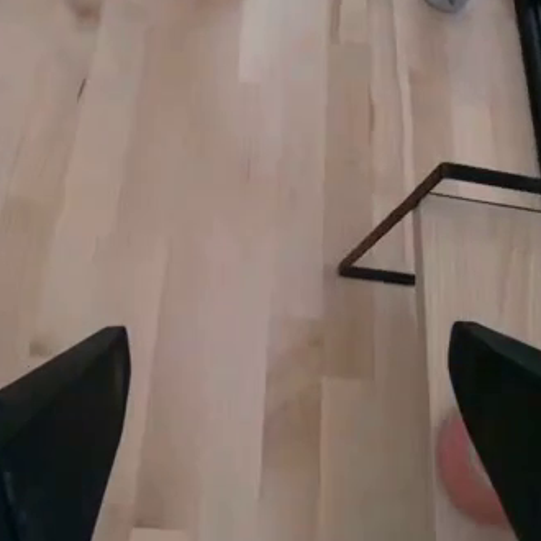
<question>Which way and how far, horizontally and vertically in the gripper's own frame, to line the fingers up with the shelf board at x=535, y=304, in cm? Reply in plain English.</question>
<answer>To center the shelf board at x=535, y=304 on the tool axis, the gripper moves 17.6cm right and 8.3cm down.</answer>
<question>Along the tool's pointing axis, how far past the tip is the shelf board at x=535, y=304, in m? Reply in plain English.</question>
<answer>Moving straight along its axis, the tool tip reaches the level of the shelf board at x=535, y=304 after 0.212m.</answer>
